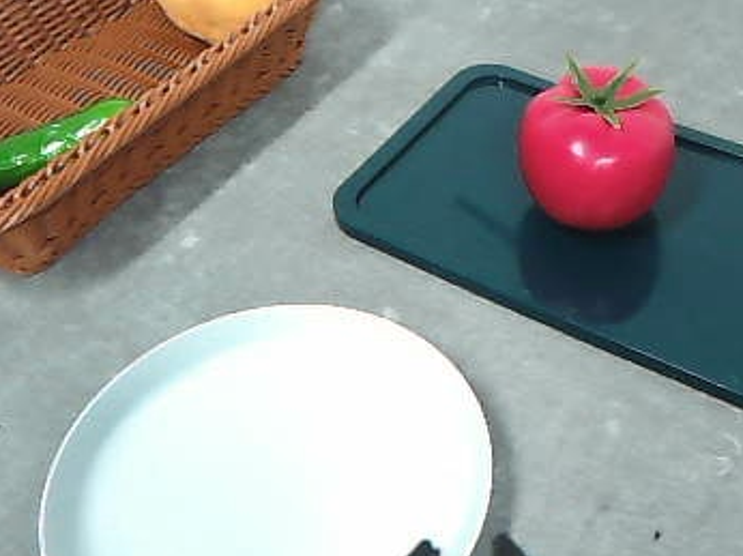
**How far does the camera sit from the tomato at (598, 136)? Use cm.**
Its depth is about 45.6 cm.

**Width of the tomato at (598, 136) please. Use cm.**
The tomato at (598, 136): about 7.6 cm.

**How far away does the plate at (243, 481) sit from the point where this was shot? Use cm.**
The camera is 41.5 cm from the plate at (243, 481).

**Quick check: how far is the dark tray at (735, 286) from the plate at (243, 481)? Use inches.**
They're about 9.9 in apart.

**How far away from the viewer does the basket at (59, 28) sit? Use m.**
About 0.623 m from the camera.

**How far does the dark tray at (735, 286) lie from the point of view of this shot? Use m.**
It's 0.475 m away.

